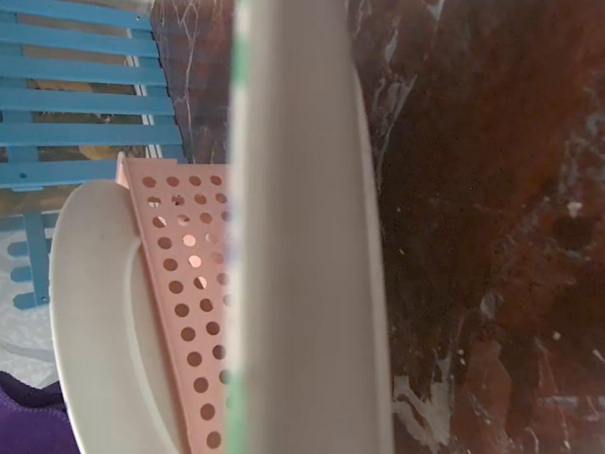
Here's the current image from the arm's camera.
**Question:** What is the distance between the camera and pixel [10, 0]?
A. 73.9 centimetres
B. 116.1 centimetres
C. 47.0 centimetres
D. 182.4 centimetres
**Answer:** C.

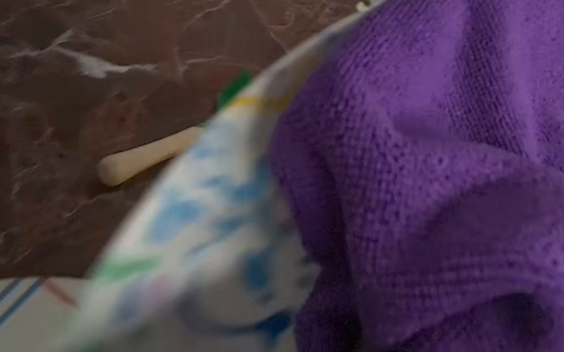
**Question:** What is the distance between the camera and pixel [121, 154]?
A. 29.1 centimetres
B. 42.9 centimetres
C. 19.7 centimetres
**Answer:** B.

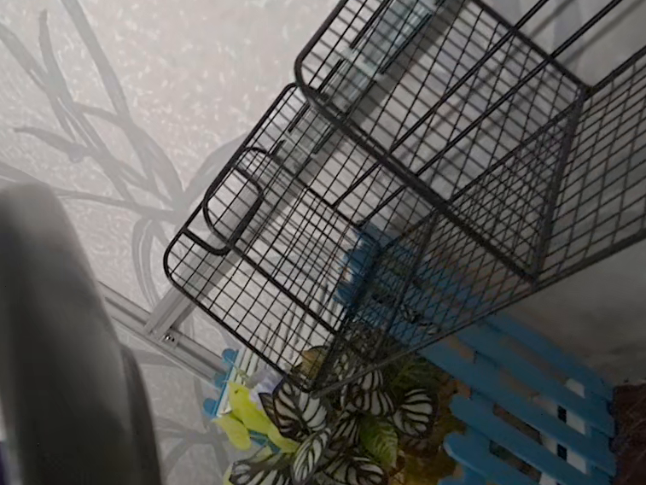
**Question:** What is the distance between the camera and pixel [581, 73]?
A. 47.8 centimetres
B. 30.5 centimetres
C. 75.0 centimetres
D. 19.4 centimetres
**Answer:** A.

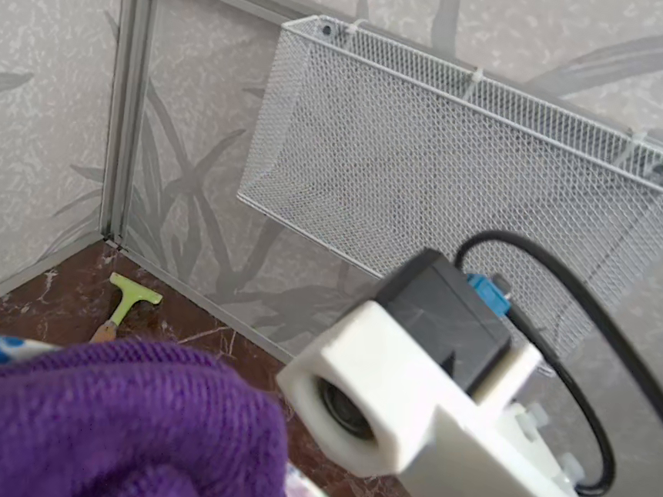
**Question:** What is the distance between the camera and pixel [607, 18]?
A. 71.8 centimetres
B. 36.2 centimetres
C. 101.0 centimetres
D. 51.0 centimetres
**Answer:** D.

